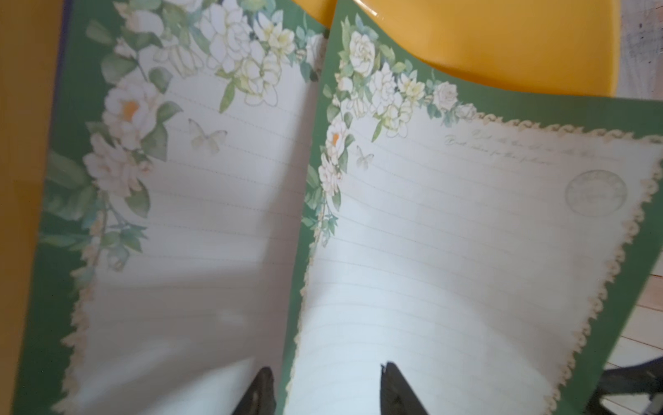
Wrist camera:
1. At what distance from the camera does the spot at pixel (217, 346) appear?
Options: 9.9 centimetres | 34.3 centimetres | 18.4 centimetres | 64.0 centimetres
9.9 centimetres
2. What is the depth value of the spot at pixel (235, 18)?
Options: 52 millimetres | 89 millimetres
89 millimetres
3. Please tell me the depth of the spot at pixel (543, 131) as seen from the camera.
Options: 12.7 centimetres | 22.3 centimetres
12.7 centimetres
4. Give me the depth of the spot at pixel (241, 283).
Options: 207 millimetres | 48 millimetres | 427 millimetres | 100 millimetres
100 millimetres
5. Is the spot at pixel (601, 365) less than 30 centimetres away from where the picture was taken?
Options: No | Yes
Yes
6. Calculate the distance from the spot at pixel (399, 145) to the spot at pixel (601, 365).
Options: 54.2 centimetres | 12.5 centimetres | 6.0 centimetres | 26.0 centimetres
12.5 centimetres
